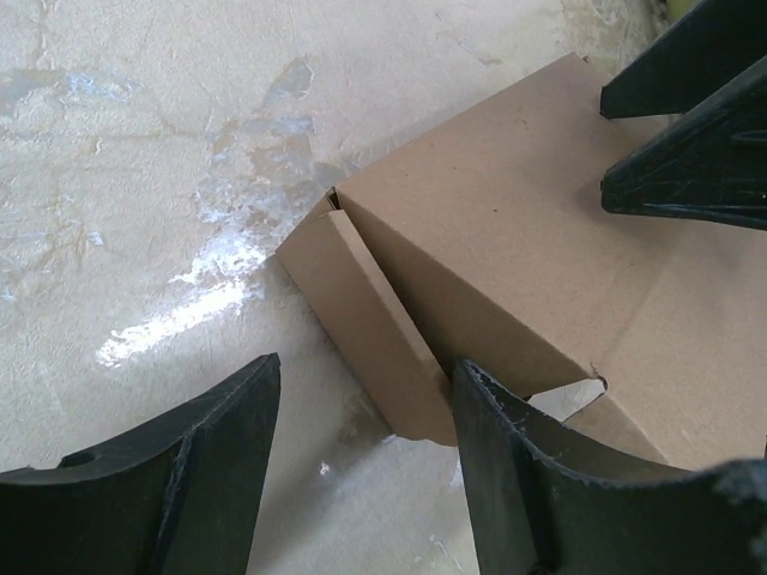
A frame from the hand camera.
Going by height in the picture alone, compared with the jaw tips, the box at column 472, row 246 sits higher.
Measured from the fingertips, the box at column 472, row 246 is 5.1 cm away.
